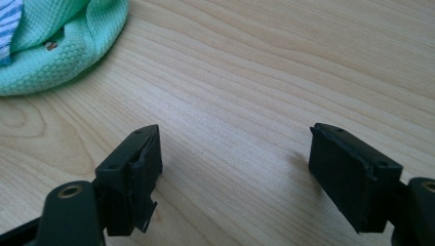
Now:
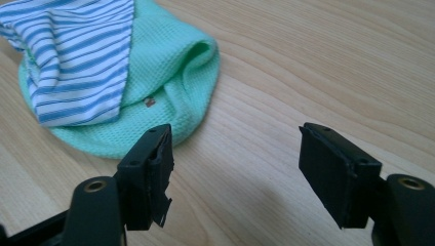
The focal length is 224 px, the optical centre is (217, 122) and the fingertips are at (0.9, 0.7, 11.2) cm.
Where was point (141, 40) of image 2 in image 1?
out of view
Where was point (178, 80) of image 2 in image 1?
[81, 21]
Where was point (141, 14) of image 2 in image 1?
out of view
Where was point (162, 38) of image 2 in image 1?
out of view
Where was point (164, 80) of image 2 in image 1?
[63, 20]
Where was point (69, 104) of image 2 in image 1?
out of view
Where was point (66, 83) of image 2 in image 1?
out of view
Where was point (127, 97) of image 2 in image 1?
[23, 39]
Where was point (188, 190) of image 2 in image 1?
[80, 123]
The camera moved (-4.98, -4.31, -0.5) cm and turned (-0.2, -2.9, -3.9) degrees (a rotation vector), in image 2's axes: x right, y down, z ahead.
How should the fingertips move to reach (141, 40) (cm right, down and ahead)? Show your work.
In image 1: out of view, so can't triangulate
Depth by eye ≈ 15.4 cm
Right of the camera = (x − centre x) × depth ÷ focal length = (141 − 217) × 15.4 ÷ 224 = -5.2 cm
Down from the camera = (y − centre y) × depth ÷ focal length = (40 − 122) × 15.4 ÷ 224 = -5.6 cm
From the fingertips = (right, down, depth) − fingertips = (-5.2, -5.6, 15.4) − (0.9, 0.7, 11.2) = (-6.1, -6.3, 4.2) cm
Between the fingers? no
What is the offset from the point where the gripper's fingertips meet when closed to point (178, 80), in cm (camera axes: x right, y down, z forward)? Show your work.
In image 1: (81, 21)
Lens distortion: small
Corrected for the turn = (81, 21) rotated by (0.2, 2.9, 3.9) degrees = (103, 14)
Disparity in x = 103 − 178 = -75 px
Pixels from centre = 103 − 217 = -114 px
Depth = (focal length × move right − pixels from centre × move ahead) ÷ disparity = (224 × (-4.98) − (-114) × (-0.5)) ÷ (-75) = (-1115.52 − 57) ÷ (-75) = -1172.52 ÷ (-75) = 15.6 cm
Right of the camera = (x − centre x) × depth ÷ focal length = (178 − 217) × 15.6 ÷ 224 = -2.7 cm
Down from the camera = (y − centre y) × depth ÷ focal length = (80 − 122) × 15.6 ÷ 224 = -2.9 cm
From the fingertips = (right, down, depth) − fingertips = (-2.7, -2.9, 15.6) − (0.9, 0.7, 11.2) = (-3.6, -3.6, 4.4) cm
Between the fingers? no
